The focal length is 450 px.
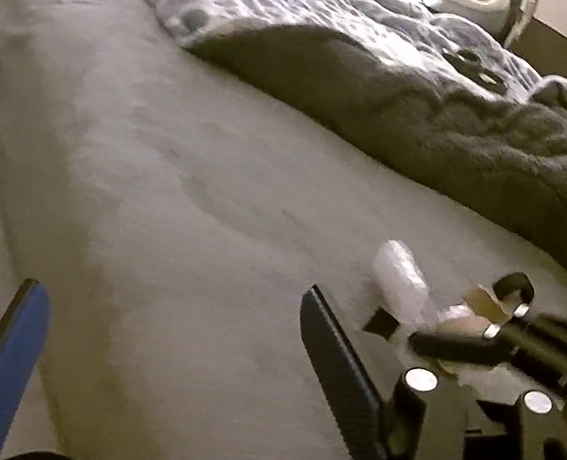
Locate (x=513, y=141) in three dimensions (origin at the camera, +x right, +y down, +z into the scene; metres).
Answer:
(0.334, -0.110, 0.564)

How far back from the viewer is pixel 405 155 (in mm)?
487

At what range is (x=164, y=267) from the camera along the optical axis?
30.9 cm

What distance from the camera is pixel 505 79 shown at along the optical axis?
1151 mm

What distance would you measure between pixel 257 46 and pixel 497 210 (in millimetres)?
358

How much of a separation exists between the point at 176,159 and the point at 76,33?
0.333 metres

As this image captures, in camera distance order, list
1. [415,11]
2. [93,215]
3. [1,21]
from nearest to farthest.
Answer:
[93,215]
[1,21]
[415,11]

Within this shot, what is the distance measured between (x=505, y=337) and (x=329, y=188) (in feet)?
0.827

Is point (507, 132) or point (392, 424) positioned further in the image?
point (507, 132)

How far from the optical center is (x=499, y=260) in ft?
1.417

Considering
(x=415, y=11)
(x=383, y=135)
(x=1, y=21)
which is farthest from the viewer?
(x=415, y=11)

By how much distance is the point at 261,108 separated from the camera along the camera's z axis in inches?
20.45

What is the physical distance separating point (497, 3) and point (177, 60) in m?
1.738

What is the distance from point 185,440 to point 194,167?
24.2cm

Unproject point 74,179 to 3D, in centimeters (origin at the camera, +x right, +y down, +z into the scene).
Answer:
(-19.2, -4.5, 37.8)

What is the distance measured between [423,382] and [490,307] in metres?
0.251

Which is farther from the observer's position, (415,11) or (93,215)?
(415,11)

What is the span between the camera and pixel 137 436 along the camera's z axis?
0.255 m

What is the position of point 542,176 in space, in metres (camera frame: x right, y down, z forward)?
(0.300, -0.048, 0.445)

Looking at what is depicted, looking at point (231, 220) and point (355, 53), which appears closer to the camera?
point (231, 220)

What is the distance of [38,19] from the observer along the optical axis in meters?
0.605

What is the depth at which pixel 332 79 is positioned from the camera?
0.515 m

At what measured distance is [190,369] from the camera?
26.3 centimetres
